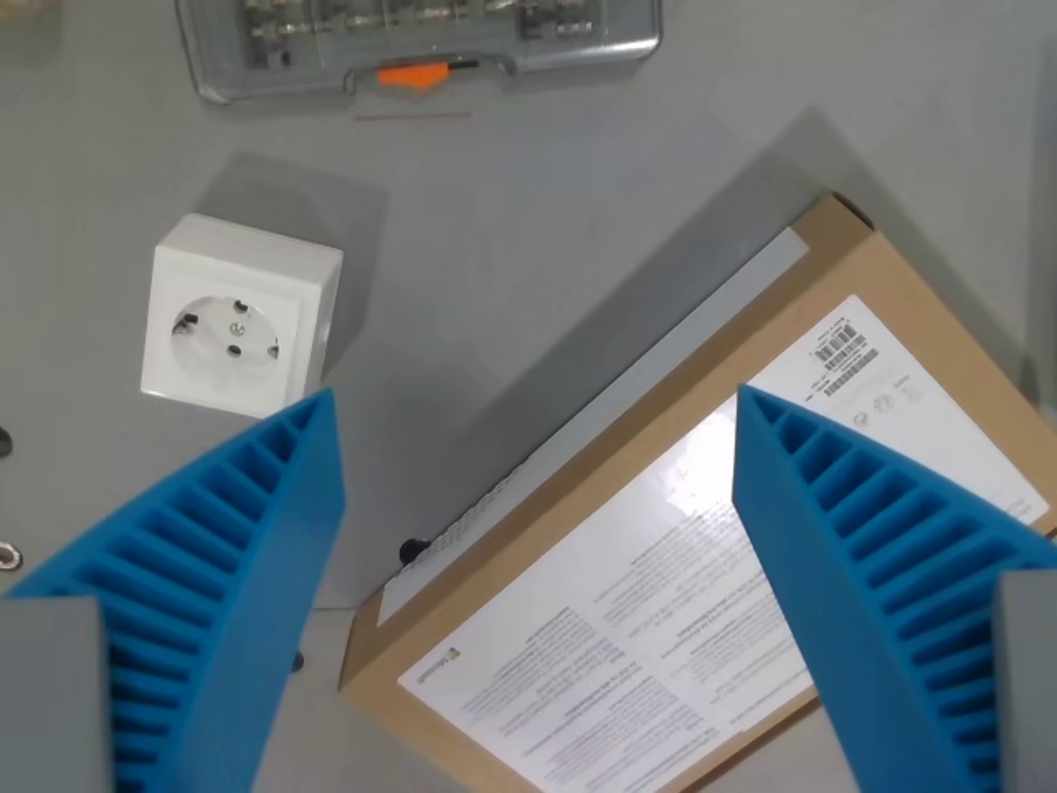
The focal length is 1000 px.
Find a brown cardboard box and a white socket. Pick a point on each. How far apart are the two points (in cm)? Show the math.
Brown cardboard box: pixel (849, 260), depth ≈ 35.4 cm
White socket: pixel (240, 313), depth ≈ 38.9 cm
Gap across the image ≈ 22.5 cm
Depth gap = 38.9 − 35.4 = 3.5 cm
Total distance = √(gap across the image² + depth gap²) = √(22.5² + 3.5²) = 22.8 cm
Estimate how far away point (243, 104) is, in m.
0.387
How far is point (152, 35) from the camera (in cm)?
37.6
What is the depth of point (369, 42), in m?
0.360
